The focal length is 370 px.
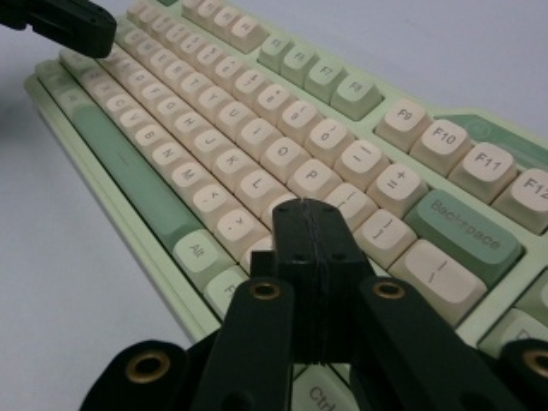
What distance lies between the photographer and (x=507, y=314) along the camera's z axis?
117 mm

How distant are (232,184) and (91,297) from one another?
0.09 meters

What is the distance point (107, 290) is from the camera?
176 mm

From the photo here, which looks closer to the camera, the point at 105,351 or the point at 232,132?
the point at 105,351

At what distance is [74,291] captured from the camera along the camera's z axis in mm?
178

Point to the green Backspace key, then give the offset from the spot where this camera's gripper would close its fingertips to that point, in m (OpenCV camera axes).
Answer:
(461, 226), offset (0.057, 0.001, 0.017)

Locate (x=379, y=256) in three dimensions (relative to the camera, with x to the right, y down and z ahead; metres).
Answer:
(0.038, 0.018, 0.134)

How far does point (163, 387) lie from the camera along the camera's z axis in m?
0.05

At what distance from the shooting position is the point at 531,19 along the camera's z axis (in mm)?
238

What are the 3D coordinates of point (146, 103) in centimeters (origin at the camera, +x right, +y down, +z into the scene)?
(-7.1, -5.7, 20.6)

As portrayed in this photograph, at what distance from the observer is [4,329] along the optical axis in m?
0.17

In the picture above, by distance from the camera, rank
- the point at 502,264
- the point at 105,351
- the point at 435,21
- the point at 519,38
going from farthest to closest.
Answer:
the point at 435,21, the point at 519,38, the point at 105,351, the point at 502,264

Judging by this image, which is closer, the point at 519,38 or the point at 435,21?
the point at 519,38

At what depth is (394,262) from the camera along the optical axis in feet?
0.44

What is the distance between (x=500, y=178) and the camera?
13.4cm

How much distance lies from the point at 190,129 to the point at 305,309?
0.440 ft

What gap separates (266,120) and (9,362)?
161mm

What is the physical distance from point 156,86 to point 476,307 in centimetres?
18.9
